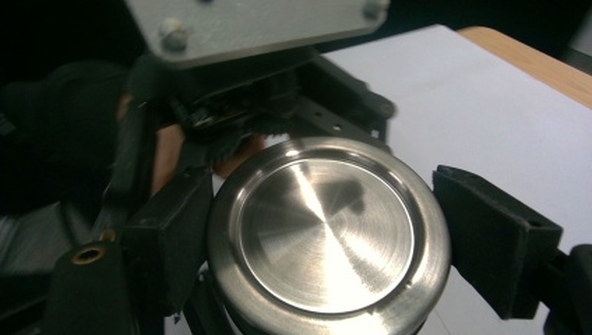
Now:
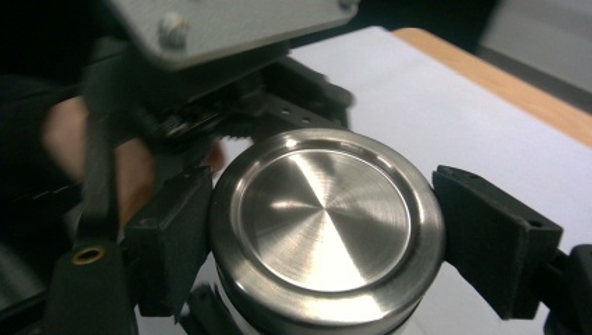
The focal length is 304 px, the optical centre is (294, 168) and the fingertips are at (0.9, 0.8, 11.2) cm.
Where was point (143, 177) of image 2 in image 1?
[176, 161]
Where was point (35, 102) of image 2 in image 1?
[114, 83]
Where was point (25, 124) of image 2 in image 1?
[108, 100]
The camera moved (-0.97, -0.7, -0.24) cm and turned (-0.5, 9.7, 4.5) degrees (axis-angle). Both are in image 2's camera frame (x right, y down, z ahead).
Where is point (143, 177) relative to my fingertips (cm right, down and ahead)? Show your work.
Same point in image 1: (176, 161)
Lens distortion: small
Without the rotation = (176, 161) rotated by (0.5, -9.7, -4.5) degrees = (112, 170)
Disparity in x = 112 − 143 = -31 px
Pixels from centre = 112 − 294 = -182 px
Depth = (focal length × move right − pixels from centre × move ahead) ÷ disparity = (304 × (-0.97) − (-182) × (-0.24)) ÷ (-31) = (-294.88 − 43.68) ÷ (-31) = -338.56 ÷ (-31) = 10.9 cm
Right of the camera = (x − centre x) × depth ÷ focal length = (143 − 294) × 10.9 ÷ 304 = -5.4 cm
Down from the camera = (y − centre y) × depth ÷ focal length = (177 − 168) × 10.9 ÷ 304 = 0.3 cm
Offset = (right, down, depth) − fingertips = (-5.4, 0.3, 10.9) − (0.9, 0.8, 11.2) = (-6.3, -0.5, -0.3) cm
If I closed now, would that point be between the fingertips? no
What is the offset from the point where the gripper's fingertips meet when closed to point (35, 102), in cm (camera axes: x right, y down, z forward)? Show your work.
Same point in image 1: (114, 83)
Lens distortion: small
Without the rotation = (114, 83) rotated by (0.5, -9.7, -4.5) degrees = (28, 87)
Disparity in y = 87 − 102 = -15 px
Pixels from centre = 87 − 168 = -81 px
Depth = (focal length × move down − pixels from centre × move ahead) ÷ disparity = (304 × (-0.7) − (-81) × (-0.24)) ÷ (-15) = (-212.8 − 19.44) ÷ (-15) = -232.24 ÷ (-15) = 15.5 cm
Right of the camera ≈ -13.4 cm
Down from the camera ≈ -3.4 cm
Offset = (right, down, depth) − fingertips = (-13.4, -3.4, 15.5) − (0.9, 0.8, 11.2) = (-14.3, -4.2, 4.3) cm
If I closed now, would that point be between the fingertips? no
